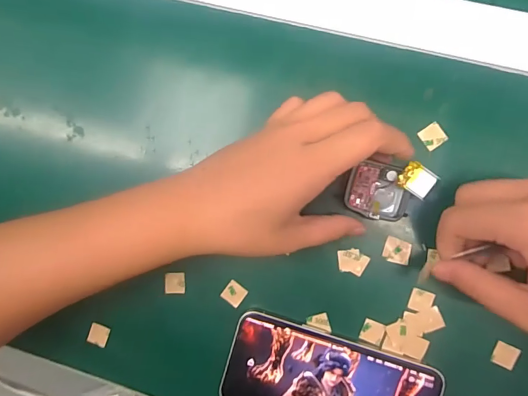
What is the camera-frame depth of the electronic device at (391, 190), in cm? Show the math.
Edge pixels: (347, 183), (434, 186)
True span across the view ≈ 6.0 cm
Span in the image = √((434 − 347)² + (186 − 183)²) = 87 px
Focal length ≈ 390 px
Distance from the camera = focal length × true span / span in the image = 390 × 6.0 / 87 = 26.9 cm
